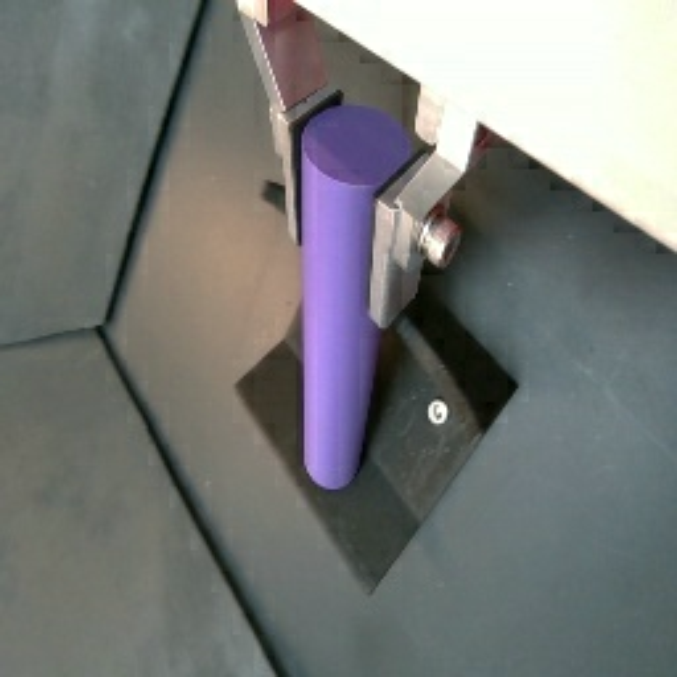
Q1. Locate the rod and estimate the distance from the camera (inches). Answer none if you can't see it.
A1. (339,321), 6in

Q2. Next, the distance between the spot at pixel (625,583) and the spot at pixel (355,419). Roughly is fine.
A2. 5in.

Q3. Can you tell how far the spot at pixel (421,413) is from the camera? Roughly is fine.
A3. 9in.

